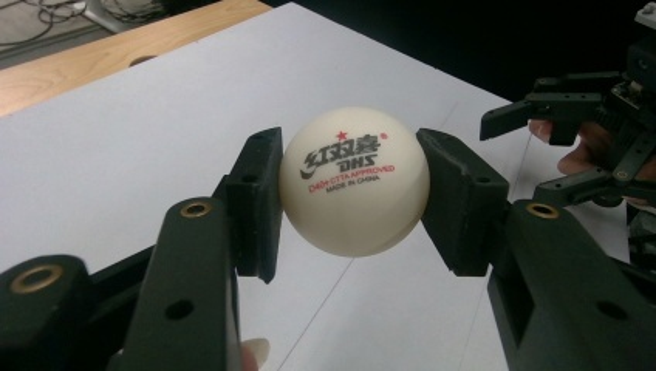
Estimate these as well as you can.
[request] What width must the gripper clear to close on the white table tennis ball seen at (353, 166)?
A: 0.010 meters
B: 0.020 meters
C: 0.042 meters
D: 0.005 meters
[reply] C
[request] distance camera the white table tennis ball seen at (353, 166)
A: 0.089 meters
B: 0.163 meters
[reply] A
